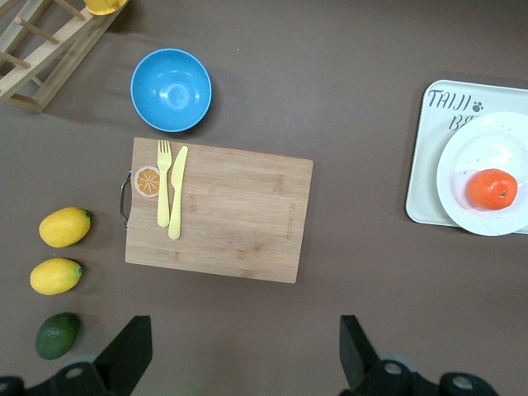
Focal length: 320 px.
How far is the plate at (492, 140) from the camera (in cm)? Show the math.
Physical size ≈ 22.3 cm
Opposite edges: (482, 116), (482, 234)
Size in pixels = 234 - 116 = 118 px
Depth = focal length · physical size / size in pixels = 320 · 22.3 / 118 = 60.5 cm
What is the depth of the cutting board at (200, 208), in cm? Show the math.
Physical size ≈ 32.5 cm
Opposite edges: (131, 199), (304, 222)
Size in pixels = √((304 - 131)² + (222 - 199)²) = 175 px
Depth = focal length · physical size / size in pixels = 320 · 32.5 / 175 = 59.4 cm
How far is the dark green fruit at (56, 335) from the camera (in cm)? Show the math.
Physical size ≈ 6.6 cm
Opposite edges: (38, 329), (74, 341)
Size in pixels = √((74 - 38)² + (341 - 329)²) = 38 px
Depth = focal length · physical size / size in pixels = 320 · 6.6 / 38 = 55.6 cm
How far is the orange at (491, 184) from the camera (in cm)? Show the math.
Physical size ≈ 7.1 cm
Opposite edges: (491, 169), (491, 209)
Size in pixels = 209 - 169 = 40 px
Depth = focal length · physical size / size in pixels = 320 · 7.1 / 40 = 56.8 cm
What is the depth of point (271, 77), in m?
0.58
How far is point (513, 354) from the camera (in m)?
0.65
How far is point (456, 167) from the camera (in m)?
0.60
